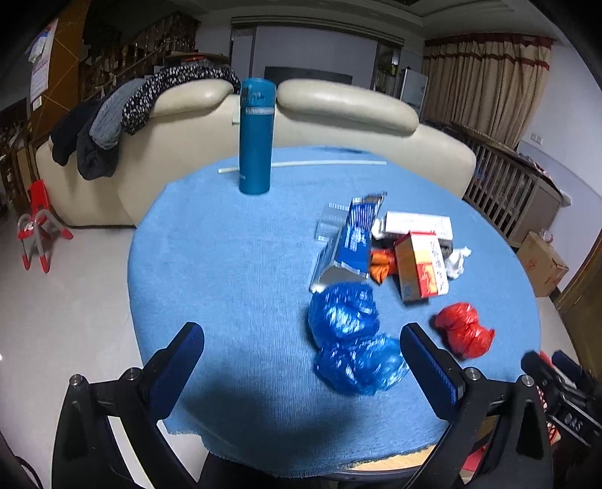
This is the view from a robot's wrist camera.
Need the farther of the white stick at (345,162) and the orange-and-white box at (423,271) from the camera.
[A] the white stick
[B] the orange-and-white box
[A] the white stick
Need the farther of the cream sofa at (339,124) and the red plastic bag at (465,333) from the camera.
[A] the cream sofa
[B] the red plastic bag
[A] the cream sofa
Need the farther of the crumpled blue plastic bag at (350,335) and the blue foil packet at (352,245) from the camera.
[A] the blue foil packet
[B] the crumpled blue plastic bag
[A] the blue foil packet
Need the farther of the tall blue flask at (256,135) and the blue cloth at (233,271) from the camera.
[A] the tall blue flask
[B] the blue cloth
[A] the tall blue flask
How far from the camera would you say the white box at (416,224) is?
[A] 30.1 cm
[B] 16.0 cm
[A] 30.1 cm
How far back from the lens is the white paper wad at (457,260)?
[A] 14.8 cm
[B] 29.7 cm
[B] 29.7 cm
